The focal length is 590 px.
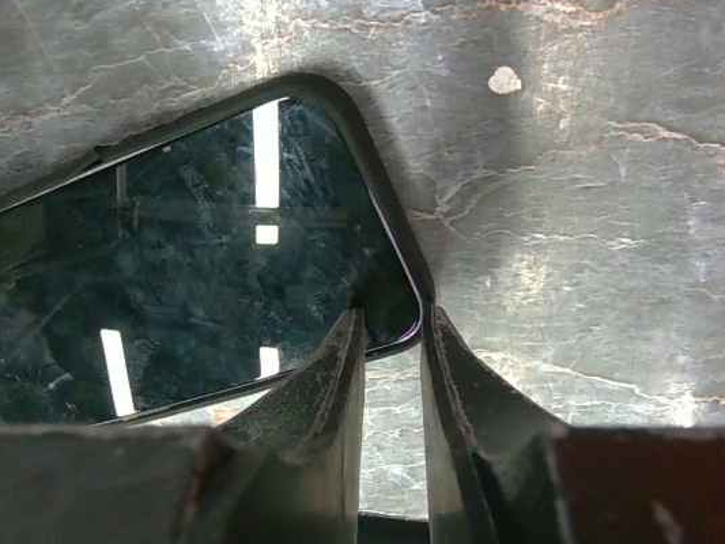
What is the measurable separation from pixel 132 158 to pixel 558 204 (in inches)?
4.13

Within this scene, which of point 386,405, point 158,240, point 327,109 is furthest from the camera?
point 386,405

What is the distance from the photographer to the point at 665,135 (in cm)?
12.9

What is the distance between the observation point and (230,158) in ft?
0.458

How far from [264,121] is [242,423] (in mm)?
78

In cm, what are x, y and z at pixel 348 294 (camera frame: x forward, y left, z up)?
(14.9, 0.3, -0.6)

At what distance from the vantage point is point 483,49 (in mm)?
126

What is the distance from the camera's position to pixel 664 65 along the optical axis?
0.399 feet

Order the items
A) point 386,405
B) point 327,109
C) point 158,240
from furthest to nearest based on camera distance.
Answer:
point 386,405, point 158,240, point 327,109

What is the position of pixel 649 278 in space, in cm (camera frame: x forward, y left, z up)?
(14.7, -7.4, -0.2)

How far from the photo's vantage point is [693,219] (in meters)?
0.138

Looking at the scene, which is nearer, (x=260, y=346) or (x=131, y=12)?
(x=131, y=12)

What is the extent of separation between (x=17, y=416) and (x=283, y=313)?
0.100 metres

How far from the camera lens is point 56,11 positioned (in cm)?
13.6

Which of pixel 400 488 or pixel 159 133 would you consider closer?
pixel 159 133

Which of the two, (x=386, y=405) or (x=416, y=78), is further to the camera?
(x=386, y=405)

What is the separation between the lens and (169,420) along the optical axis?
7.35 inches

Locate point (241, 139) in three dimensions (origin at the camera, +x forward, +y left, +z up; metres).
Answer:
(0.137, 0.028, 0.031)

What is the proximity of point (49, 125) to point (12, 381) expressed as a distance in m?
0.081

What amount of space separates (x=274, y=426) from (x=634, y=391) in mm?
128

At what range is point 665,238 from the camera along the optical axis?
141mm

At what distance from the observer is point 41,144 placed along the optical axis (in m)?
0.154

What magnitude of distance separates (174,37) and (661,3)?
107mm
